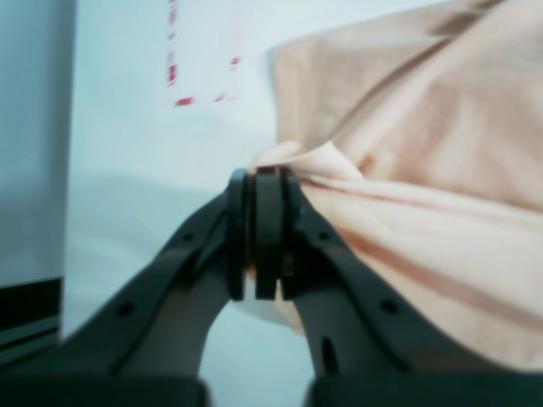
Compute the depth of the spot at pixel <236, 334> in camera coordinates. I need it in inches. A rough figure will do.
It's 11 inches away.
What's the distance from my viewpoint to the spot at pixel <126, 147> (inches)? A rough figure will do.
Roughly 13 inches from the viewpoint.
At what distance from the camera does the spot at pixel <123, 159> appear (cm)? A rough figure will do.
Around 34 centimeters.
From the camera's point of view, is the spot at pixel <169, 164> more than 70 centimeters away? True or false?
False.
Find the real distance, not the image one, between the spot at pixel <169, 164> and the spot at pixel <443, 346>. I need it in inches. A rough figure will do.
About 12 inches.
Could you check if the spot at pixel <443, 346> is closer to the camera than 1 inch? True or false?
False.
